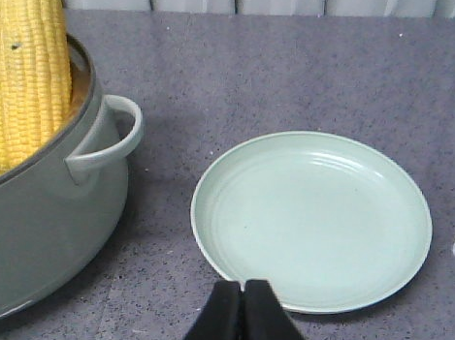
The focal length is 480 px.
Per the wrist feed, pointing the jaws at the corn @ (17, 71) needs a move up.
